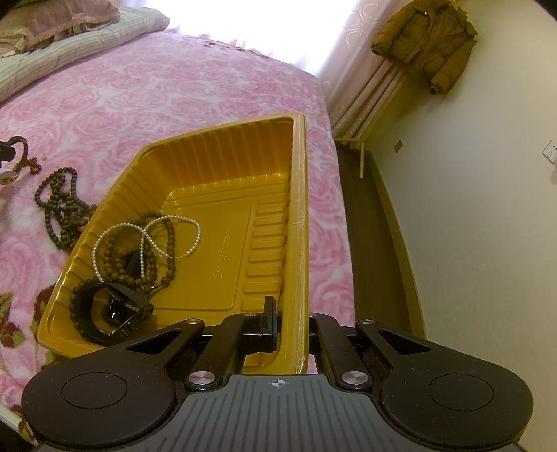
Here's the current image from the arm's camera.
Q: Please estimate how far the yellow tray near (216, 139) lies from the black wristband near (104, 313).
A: It's about 216mm.
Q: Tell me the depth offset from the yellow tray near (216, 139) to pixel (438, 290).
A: 790mm farther.
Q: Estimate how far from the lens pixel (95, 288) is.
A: It's 175mm away.
